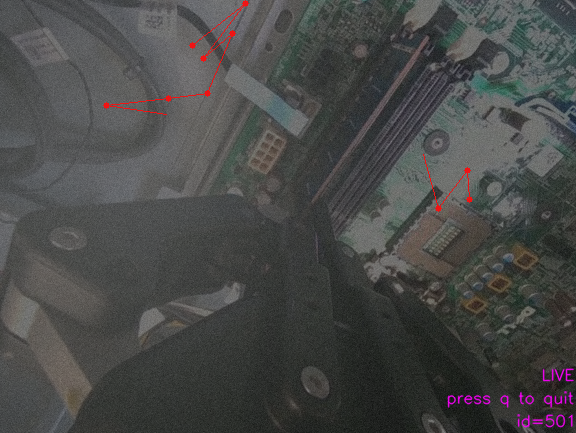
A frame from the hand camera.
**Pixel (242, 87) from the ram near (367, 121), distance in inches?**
About 1.9in

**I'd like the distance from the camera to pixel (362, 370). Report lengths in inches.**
About 3.1in

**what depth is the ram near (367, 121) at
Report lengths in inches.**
About 5.2in

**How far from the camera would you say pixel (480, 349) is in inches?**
About 9.2in

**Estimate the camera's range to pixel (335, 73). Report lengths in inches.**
About 5.6in

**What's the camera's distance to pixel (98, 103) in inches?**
About 6.6in

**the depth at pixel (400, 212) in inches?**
About 7.2in

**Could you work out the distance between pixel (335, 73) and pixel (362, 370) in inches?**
About 4.4in

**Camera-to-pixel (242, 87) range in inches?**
About 5.5in

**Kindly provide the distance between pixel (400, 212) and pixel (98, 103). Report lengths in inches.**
About 6.1in

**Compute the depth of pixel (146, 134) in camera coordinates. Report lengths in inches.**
About 6.7in

